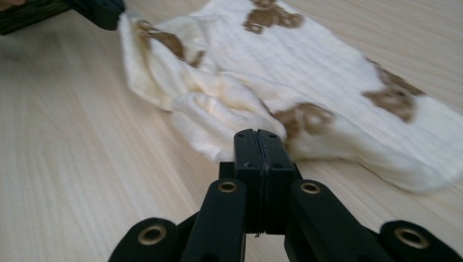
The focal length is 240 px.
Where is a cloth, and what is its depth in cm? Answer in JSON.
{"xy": [238, 66], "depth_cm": 22.3}
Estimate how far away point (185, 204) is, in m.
0.153
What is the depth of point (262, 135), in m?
0.097
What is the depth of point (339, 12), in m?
0.260
